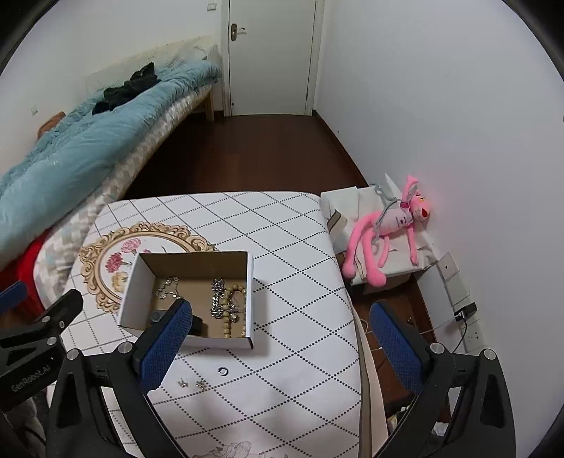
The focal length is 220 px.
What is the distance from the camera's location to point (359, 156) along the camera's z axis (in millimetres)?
1205

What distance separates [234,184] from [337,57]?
1.264 m

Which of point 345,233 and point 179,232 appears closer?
point 179,232

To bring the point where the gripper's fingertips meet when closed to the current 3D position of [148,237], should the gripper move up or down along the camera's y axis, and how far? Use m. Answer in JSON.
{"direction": "up", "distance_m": 0.040}

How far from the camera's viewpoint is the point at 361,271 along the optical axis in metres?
0.638

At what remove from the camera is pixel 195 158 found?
1393 millimetres

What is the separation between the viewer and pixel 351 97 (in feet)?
3.710

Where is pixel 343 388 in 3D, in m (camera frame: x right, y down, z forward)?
(0.086, 0.202, 0.235)

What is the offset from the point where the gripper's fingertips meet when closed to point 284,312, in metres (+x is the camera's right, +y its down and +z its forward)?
(0.006, 0.071, 0.181)

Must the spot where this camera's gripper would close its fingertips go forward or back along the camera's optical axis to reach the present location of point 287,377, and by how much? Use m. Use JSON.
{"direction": "forward", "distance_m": 0.118}

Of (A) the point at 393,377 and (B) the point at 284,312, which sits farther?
(A) the point at 393,377

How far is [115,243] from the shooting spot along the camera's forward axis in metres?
0.367

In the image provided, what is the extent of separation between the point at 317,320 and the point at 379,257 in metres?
0.477

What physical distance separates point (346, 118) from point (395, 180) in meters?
0.707

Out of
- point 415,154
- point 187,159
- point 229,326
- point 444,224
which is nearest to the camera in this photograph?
point 229,326

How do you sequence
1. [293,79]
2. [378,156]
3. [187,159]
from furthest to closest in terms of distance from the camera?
[293,79] > [187,159] > [378,156]

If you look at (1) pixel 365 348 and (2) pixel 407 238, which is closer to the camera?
(1) pixel 365 348

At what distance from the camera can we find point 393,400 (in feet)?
1.722

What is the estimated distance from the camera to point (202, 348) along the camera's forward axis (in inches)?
10.45

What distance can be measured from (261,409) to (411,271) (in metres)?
0.668

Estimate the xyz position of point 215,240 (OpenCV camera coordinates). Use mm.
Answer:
(-119, 2, 388)

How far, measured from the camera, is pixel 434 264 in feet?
2.093

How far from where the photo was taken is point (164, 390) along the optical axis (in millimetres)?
215

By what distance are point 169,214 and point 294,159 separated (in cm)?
117.0

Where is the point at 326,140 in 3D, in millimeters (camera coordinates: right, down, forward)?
(389, -834, 1670)

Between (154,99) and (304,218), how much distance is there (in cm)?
96.6

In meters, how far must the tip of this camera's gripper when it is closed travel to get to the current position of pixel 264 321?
0.190
